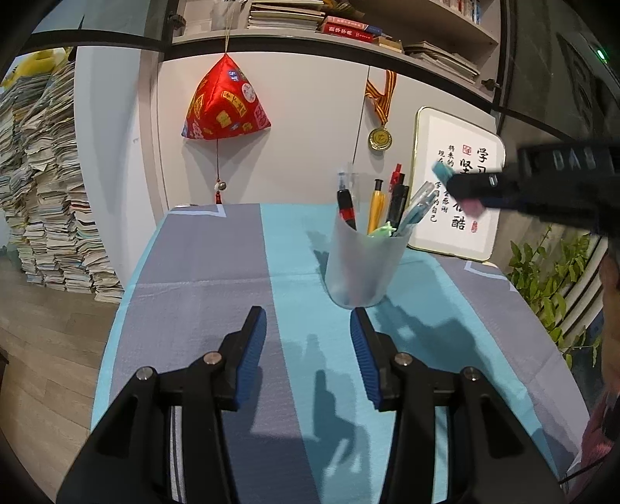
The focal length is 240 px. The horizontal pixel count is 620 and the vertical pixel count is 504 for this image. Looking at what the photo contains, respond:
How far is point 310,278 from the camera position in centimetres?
28.1

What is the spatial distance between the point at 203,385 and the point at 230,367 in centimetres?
1.3

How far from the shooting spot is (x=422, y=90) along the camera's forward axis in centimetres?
49.2

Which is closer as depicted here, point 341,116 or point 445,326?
point 445,326

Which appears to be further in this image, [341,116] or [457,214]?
[341,116]

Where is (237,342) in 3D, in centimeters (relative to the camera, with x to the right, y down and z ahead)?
(-2.9, 3.6, 8.7)

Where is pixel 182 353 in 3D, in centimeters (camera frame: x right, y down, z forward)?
(-11.6, 9.1, 17.7)

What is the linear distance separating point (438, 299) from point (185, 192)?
632 mm

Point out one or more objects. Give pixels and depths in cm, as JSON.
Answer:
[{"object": "worktop", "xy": [217, 271], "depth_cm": 26.7}, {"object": "red hanging ornament", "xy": [224, 104], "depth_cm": 34.3}, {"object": "pen cup", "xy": [362, 264], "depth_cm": 21.3}, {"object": "medal", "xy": [380, 138], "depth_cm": 56.0}]

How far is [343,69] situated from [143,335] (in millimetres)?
635

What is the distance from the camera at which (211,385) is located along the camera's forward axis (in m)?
0.064

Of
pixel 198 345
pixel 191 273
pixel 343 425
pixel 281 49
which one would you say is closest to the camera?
pixel 343 425

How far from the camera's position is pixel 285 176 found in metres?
0.602

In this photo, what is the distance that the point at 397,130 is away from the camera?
1.846 ft

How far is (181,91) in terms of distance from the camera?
405 millimetres

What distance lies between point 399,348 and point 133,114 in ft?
2.157

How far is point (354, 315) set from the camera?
0.114m

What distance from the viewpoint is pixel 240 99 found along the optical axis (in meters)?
0.371
